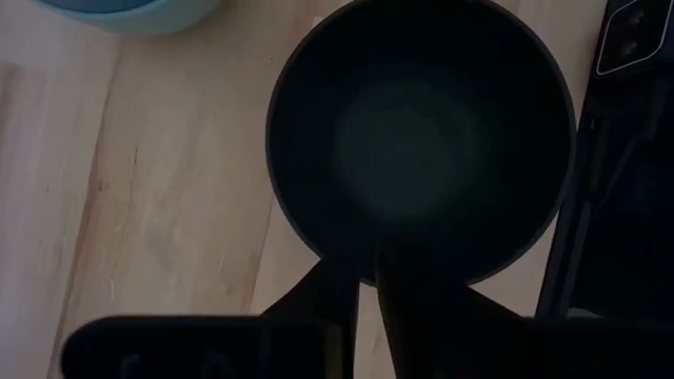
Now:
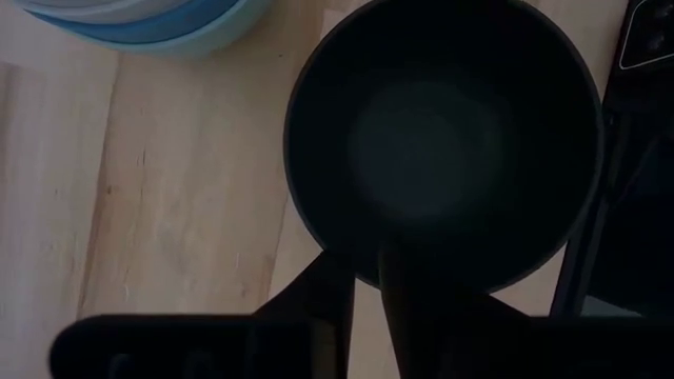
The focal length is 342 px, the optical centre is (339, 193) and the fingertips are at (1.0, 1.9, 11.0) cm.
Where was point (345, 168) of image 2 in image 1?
[329, 166]
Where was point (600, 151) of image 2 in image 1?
[573, 148]
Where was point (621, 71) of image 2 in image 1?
[598, 76]
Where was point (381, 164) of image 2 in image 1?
[365, 163]
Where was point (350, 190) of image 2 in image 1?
[333, 186]
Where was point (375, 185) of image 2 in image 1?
[359, 183]
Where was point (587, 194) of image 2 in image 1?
[560, 189]
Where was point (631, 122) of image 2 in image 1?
[610, 126]
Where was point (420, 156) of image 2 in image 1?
[403, 155]
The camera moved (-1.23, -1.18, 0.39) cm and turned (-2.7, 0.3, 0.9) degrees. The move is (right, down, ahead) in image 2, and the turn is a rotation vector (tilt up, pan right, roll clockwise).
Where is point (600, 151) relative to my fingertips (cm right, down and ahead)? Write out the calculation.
Match in image 1: (573, 148)
Lens distortion: small
Without the rotation = (573, 148) rotated by (2.7, -0.3, -0.9) degrees = (571, 128)
Parallax in x = 571 - 600 = -29 px
Pixels from centre = 571 - 339 = 232 px
Depth = (focal length * move right - pixels from centre * move ahead) / parallax = (342 * (-1.23) - 232 * 0.39) / (-29) = (-420.66 - 90.48) / (-29) = -511.14 / (-29) = 17.6 cm
Right of the camera: about 13.6 cm
Down from the camera: about -2.2 cm
Offset = (right, down, depth) - fingertips = (13.6, -2.2, 17.6) - (1.0, 1.9, 11.0) = (12.6, -4.1, 6.6) cm
Between the fingers? no
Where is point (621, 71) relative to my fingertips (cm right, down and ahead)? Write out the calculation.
Match in image 1: (598, 76)
Lens distortion: small
Without the rotation = (598, 76) rotated by (2.7, -0.3, -0.9) degrees = (598, 54)
Parallax in x = 598 - 621 = -23 px
Pixels from centre = 598 - 339 = 259 px
Depth = (focal length * move right - pixels from centre * move ahead) / parallax = (342 * (-1.23) - 259 * 0.39) / (-23) = (-420.66 - 101.01) / (-23) = -521.67 / (-23) = 22.7 cm
Right of the camera: about 19.0 cm
Down from the camera: about -8.2 cm
Offset = (right, down, depth) - fingertips = (19.0, -8.2, 22.7) - (1.0, 1.9, 11.0) = (18.0, -10.1, 11.7) cm
Between the fingers? no
